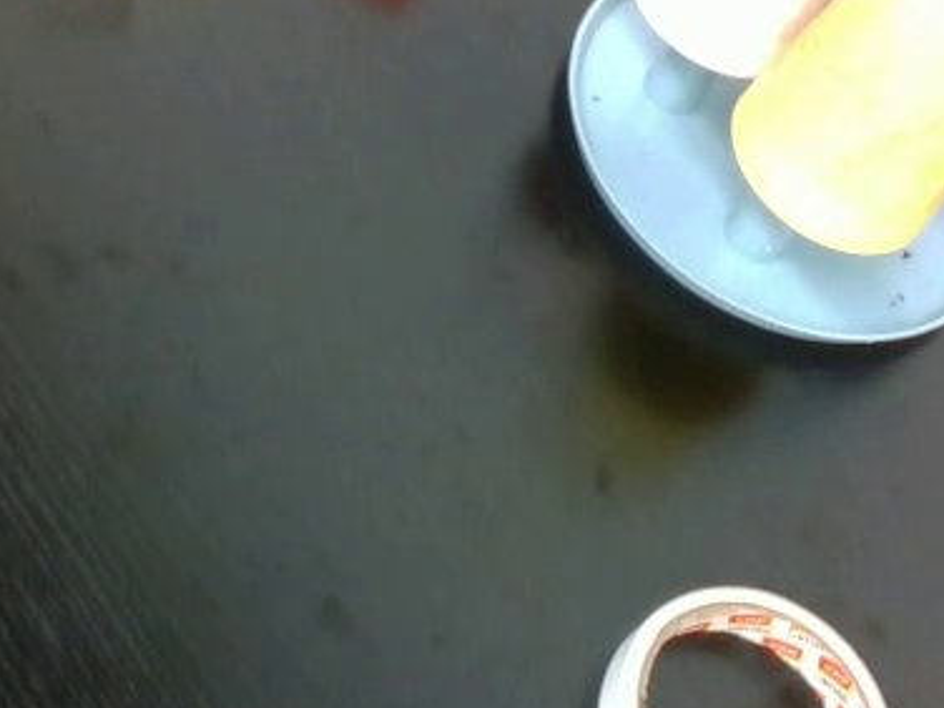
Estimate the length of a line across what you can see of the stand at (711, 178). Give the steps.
True size ≈ 16.5 cm
Endpoints: (565, 83), (939, 328)
Size in pixels = √((939 - 565)² + (328 - 83)²) = 447 px
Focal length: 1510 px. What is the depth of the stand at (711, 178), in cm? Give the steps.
Distance = focal length · true size / size in pixels = 1510 · 16.5 / 447 = 55.7 cm
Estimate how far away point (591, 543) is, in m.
0.494
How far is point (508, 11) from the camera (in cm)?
58.3
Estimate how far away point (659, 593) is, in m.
0.494
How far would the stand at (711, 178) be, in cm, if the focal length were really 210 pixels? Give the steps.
Distance = focal length · true size / size in pixels = 210 · 16.5 / 447 = 7.8 cm
